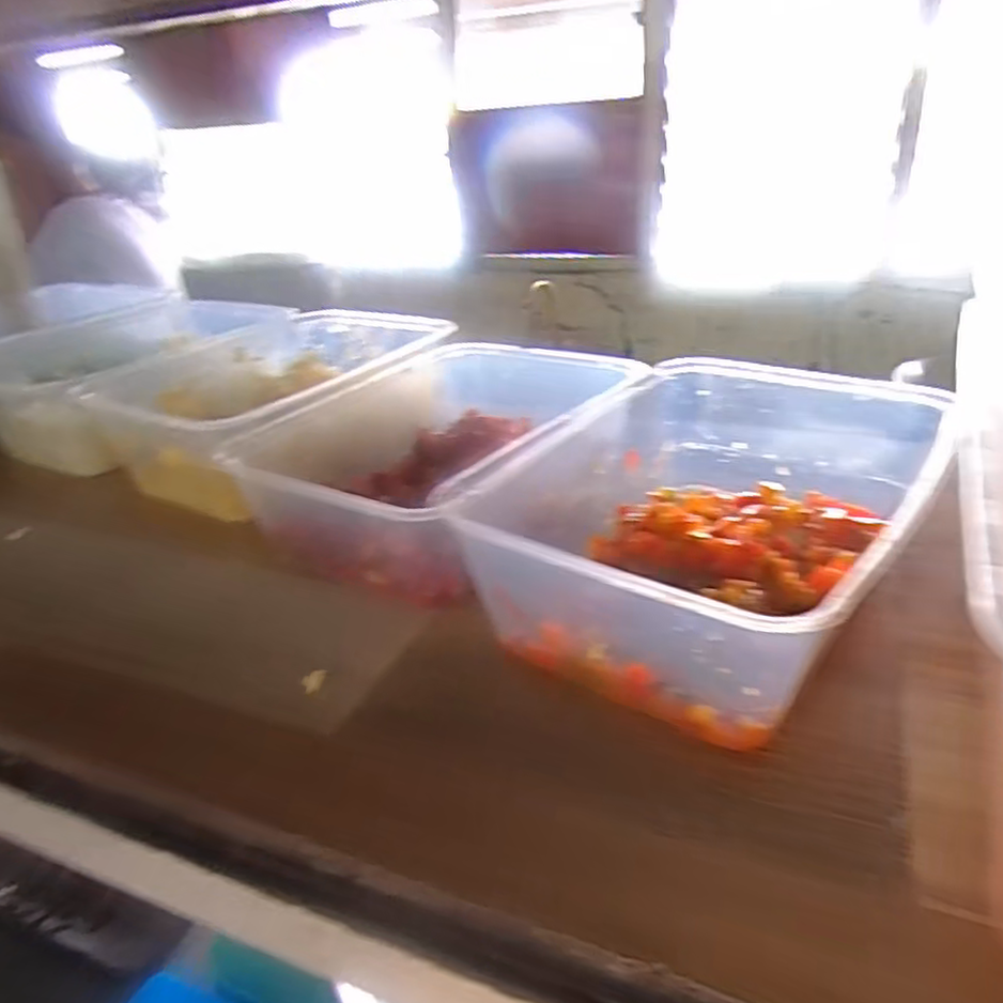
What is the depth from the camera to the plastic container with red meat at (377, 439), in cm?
32.4
